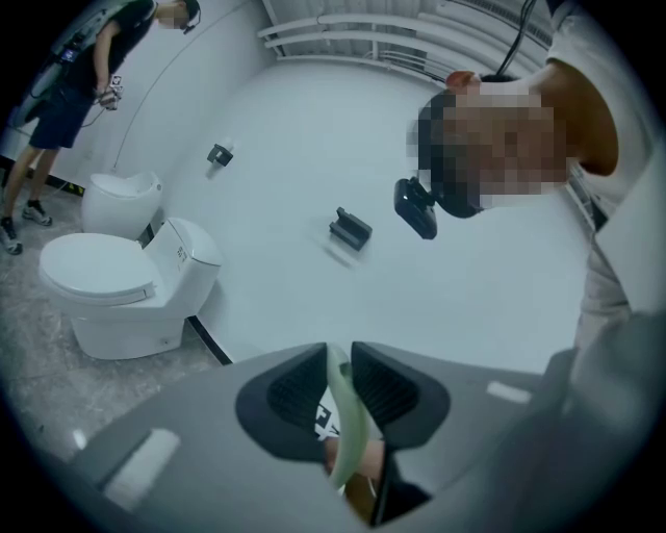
Can you tell how far the spot at (x=233, y=272) is from the camera, in cm? A rough figure will do. Number only.
Answer: 79
Guess how far the spot at (x=332, y=244) is from the lens. Give it in cm. A rough figure will do. Number only.
Answer: 72
Now determine: the spot at (x=202, y=220) or the spot at (x=375, y=154), which is farther from the camera?
Answer: spot at (x=202, y=220)
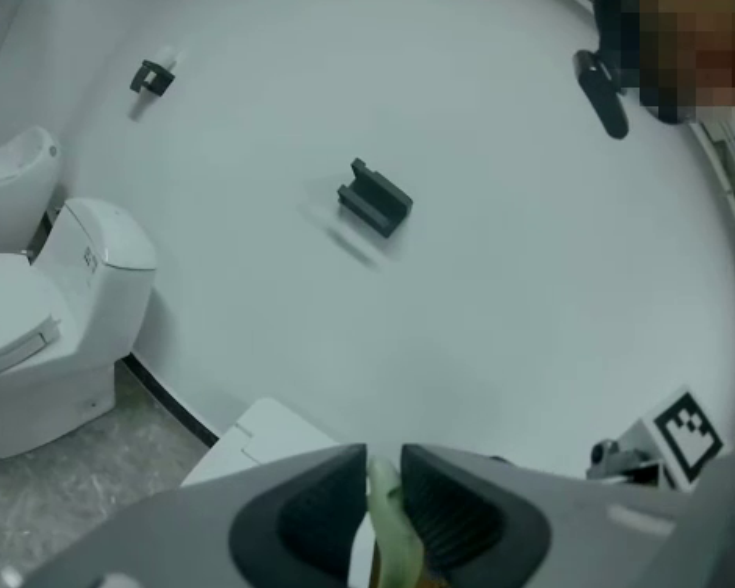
Can you tell how far the spot at (x=191, y=171) is from the camera, in cm? A rough figure will do. Number only.
Answer: 68
Guess how far the spot at (x=465, y=144) is from the lens. Give it in cm. A rough figure will do. Number only.
Answer: 59
Now determine: the spot at (x=252, y=413) or the spot at (x=244, y=315), which is farther from the camera?
Answer: spot at (x=244, y=315)
